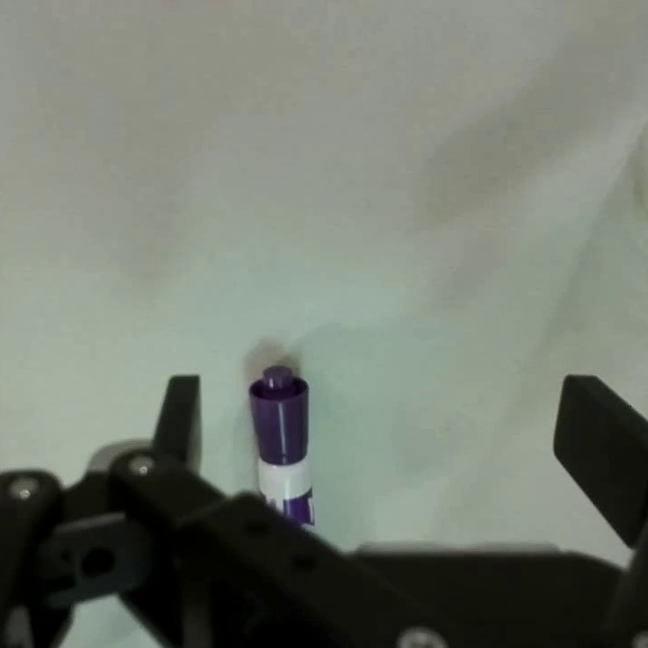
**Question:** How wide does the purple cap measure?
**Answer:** The real width of the purple cap is roughly 1.7 cm.

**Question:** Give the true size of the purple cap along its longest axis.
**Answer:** A ruler laid along the purple cap would read about 3.0 cm.

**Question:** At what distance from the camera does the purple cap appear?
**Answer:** Measured from the camera, the purple cap is 19.9 cm away.

